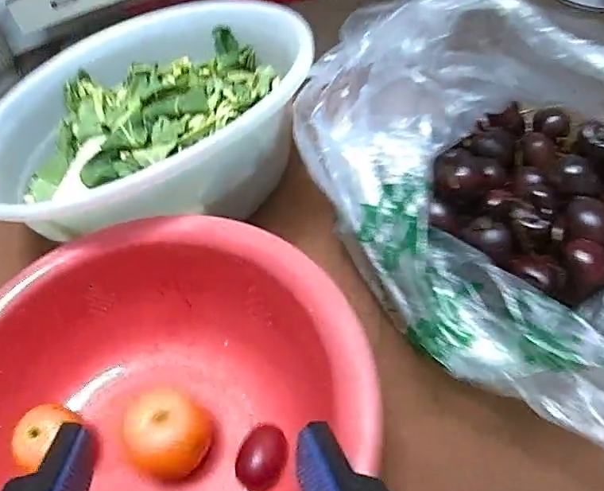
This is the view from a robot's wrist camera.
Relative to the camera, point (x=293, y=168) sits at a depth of 31.6 centimeters.
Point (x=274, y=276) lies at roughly 18.8 centimeters from the camera.
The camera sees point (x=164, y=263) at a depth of 21.8 centimeters.
